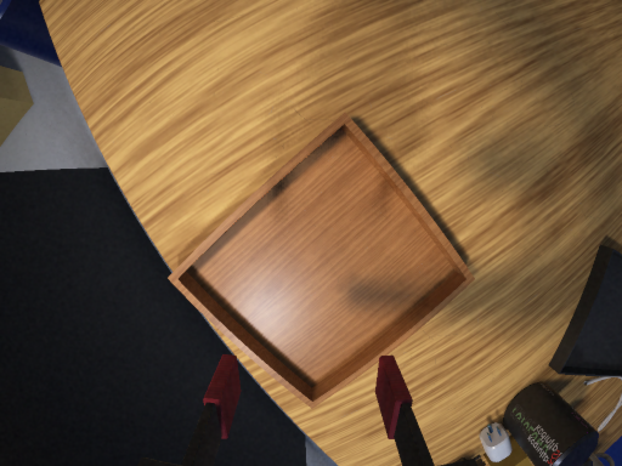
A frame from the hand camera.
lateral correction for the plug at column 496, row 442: Right
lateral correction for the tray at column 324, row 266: Right
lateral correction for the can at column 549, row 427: Right
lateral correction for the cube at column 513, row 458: Right
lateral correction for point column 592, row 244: Right
